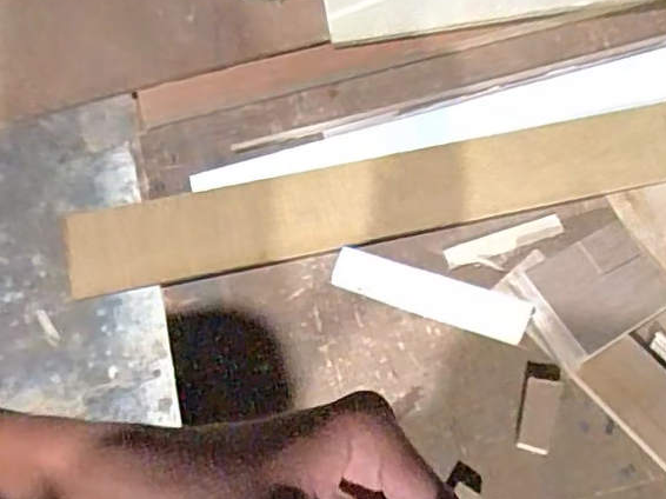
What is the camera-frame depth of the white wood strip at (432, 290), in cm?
68.6
